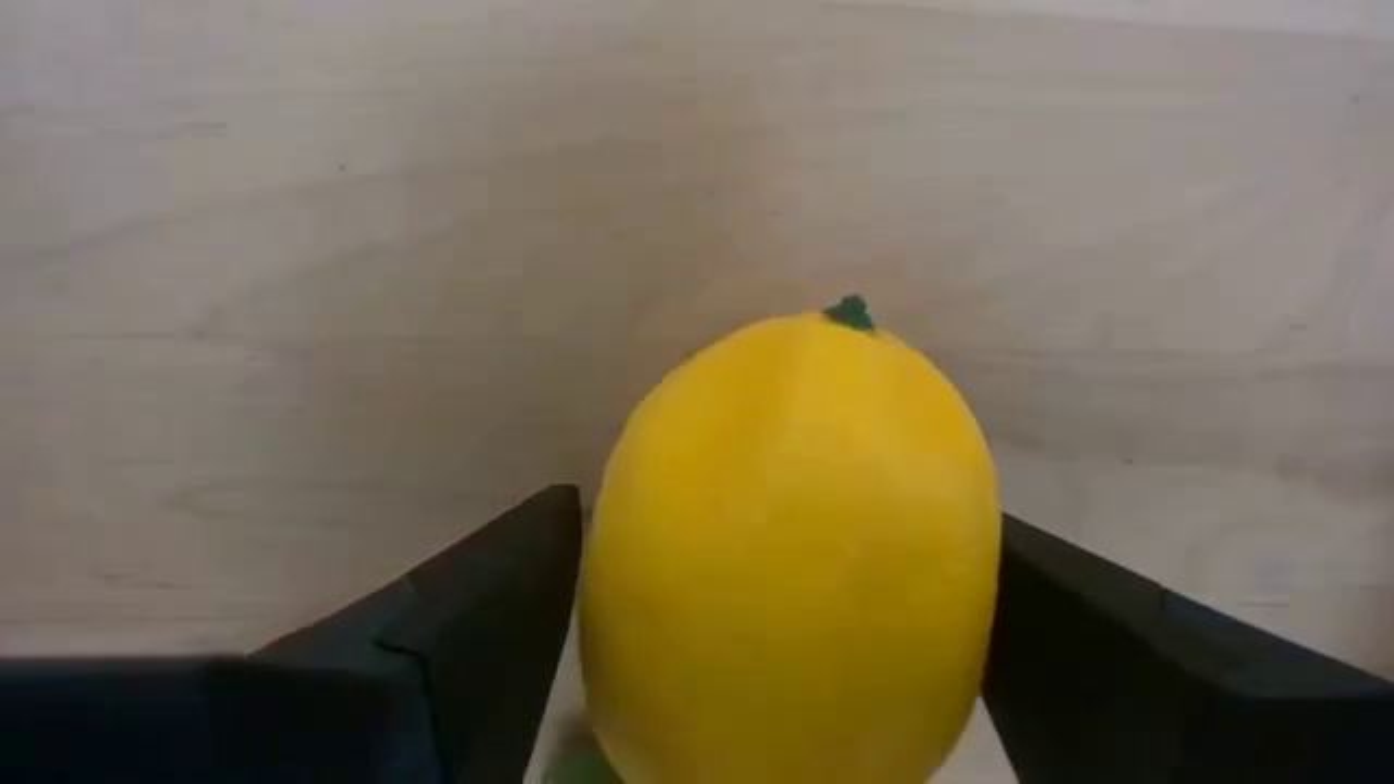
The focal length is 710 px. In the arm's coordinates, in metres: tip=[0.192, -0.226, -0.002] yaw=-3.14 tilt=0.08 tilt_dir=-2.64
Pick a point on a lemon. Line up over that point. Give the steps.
Lemon: pixel (789, 543)
Where the gripper would land: (767, 516)
Gap right in the image ≈ -0.002 m
Gap up in the image ≈ 0.012 m (measured in the arm's xy plane; from this camera angle, the point appears below the landing spot)
Image right, in the arm's axes = (cos(yaw), sin(yaw)) = (cos(-3.14), sin(-3.14)) = (-1.000, -0.002)
Image up, in the arm's axes = (-sin(yaw), cos(yaw)) = (0.002, -1.000)
Move = gap right * image right + gap up * image up = -0.002 * (-1.000, -0.002) + 0.012 * (0.002, -1.000) = (0.002, -0.012) m
New position = tip + move = (0.192, -0.226) + (0.002, -0.012) = (0.194, -0.238) m
Distance to move = sqrt(0.002^2 + (-0.012)^2) = 0.012 m
Lined up to begin with (within 0.02 m)? 0.012 < 0.02, so yes
